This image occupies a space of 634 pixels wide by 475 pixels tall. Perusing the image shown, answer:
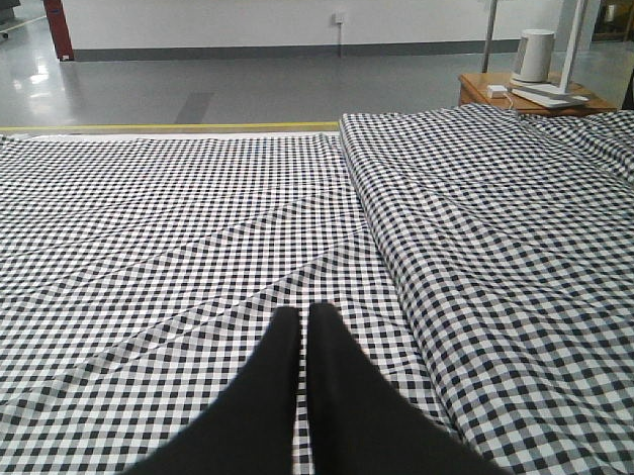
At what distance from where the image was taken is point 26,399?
0.642 meters

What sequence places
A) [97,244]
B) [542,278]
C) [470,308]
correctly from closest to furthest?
[470,308]
[542,278]
[97,244]

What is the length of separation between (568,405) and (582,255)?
30.1 centimetres

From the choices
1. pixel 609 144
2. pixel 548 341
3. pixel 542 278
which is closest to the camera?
pixel 548 341

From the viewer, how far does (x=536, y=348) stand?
0.613 m

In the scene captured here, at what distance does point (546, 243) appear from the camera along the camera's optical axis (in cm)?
79.8

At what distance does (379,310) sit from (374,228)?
20.2 centimetres

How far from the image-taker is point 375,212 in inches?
38.21

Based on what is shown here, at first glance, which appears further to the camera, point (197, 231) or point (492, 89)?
point (492, 89)

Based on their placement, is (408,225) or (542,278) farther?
(408,225)

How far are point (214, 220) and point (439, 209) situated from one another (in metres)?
0.456

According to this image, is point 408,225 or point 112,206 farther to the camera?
point 112,206

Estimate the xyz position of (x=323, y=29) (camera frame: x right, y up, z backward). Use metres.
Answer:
(0.058, 1.938, -4.602)

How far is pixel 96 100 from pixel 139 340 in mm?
3439

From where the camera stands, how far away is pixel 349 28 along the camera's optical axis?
460.2 cm

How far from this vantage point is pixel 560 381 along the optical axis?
57.7cm

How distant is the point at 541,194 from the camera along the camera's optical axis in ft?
3.096

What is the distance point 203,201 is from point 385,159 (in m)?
0.424

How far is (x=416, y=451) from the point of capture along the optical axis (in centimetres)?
6.5

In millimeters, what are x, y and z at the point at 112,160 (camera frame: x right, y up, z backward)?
(-552, 209, -1338)

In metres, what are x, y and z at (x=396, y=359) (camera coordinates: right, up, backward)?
(0.112, -0.170, -0.713)

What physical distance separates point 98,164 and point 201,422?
1.387m

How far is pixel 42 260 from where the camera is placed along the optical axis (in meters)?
0.924
